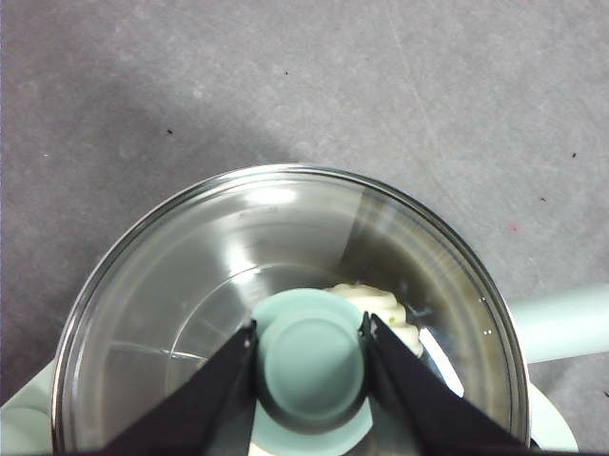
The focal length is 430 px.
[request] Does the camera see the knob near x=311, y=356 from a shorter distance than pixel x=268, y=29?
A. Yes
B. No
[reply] A
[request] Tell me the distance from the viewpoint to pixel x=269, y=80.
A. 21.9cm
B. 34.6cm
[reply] B
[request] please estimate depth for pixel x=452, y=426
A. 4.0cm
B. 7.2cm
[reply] B
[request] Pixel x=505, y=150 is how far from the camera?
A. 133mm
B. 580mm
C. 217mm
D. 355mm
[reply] D
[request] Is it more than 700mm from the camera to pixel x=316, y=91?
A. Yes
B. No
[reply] B
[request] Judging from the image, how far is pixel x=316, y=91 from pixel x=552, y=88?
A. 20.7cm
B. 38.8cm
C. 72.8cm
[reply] A
